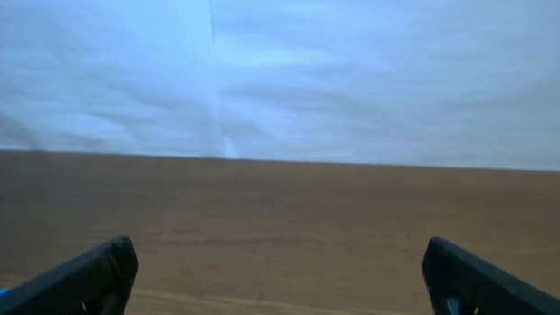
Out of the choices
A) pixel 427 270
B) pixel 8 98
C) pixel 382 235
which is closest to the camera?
pixel 427 270

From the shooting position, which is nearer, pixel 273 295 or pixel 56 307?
pixel 56 307

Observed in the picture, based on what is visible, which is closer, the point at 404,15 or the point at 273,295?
the point at 273,295

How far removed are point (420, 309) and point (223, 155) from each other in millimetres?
527

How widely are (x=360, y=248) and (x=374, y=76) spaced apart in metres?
0.344

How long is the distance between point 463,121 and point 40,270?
0.802 meters

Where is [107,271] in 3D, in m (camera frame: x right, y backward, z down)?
(-0.049, -0.084, 0.033)

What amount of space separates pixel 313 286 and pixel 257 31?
47.5 cm

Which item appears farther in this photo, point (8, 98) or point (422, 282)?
point (8, 98)

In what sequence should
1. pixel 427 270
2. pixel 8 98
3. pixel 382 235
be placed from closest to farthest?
pixel 427 270 → pixel 382 235 → pixel 8 98

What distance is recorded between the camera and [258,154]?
72.4cm

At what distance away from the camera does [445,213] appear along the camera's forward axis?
1.756 feet

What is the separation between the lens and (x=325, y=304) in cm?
37.3

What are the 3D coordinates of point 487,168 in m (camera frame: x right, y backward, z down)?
(0.472, -0.671, 0.026)

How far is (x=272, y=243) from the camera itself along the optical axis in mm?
474

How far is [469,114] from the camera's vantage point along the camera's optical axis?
61.5cm

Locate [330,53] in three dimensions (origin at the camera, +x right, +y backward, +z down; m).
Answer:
(0.100, -0.592, -0.206)

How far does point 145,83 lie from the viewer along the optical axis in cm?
67.5

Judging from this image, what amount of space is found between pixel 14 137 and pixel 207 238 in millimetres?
689

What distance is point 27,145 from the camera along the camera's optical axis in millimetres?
796

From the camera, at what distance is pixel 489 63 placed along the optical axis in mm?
564

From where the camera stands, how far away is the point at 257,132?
0.697 metres

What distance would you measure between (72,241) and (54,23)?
0.471m
